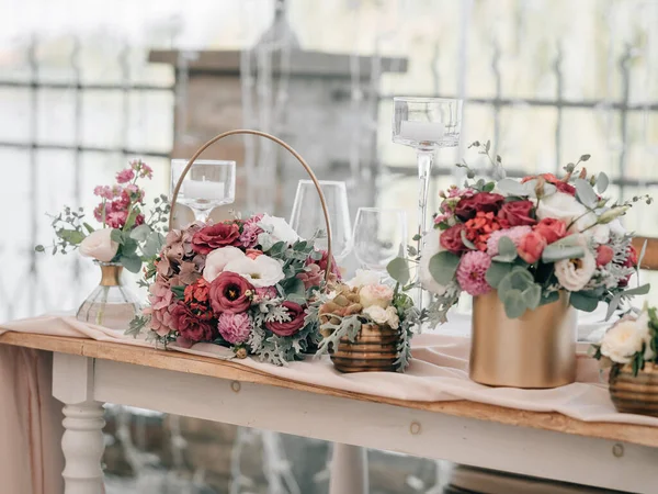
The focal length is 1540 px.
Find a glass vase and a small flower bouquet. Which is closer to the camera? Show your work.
Glass vase: pixel (110, 301), depth ≈ 266.9 cm
Small flower bouquet: pixel (528, 243), depth ≈ 212.4 cm
Comparison: 212.4 < 266.9
Closer to the camera: small flower bouquet
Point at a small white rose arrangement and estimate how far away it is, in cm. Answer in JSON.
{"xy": [367, 311], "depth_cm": 226.9}
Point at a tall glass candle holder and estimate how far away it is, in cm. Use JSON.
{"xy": [426, 139], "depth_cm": 247.5}
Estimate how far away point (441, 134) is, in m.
2.47
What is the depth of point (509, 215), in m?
2.17
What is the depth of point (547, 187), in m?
2.18
